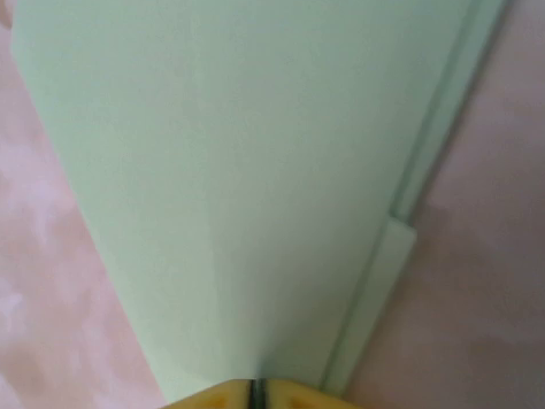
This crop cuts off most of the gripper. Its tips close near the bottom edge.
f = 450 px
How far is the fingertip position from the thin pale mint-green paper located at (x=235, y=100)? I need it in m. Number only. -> 0.061
